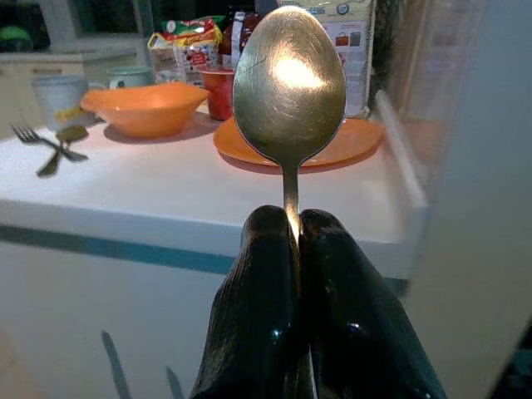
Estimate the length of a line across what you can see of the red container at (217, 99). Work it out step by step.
Physical span ≈ 7.8 cm
Edges: (217, 70), (217, 119)
Span in pixels = 119 − 70 = 49 px
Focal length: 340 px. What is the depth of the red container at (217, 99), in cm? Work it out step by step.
Depth = focal length × physical span / span in pixels = 340 × 7.8 / 49 = 54.1 cm
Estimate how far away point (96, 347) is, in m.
0.449
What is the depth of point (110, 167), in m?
0.405
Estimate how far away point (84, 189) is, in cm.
35.2
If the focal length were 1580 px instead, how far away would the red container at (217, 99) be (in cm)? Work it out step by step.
Depth = focal length × physical span / span in pixels = 1580 × 7.8 / 49 = 251.5 cm
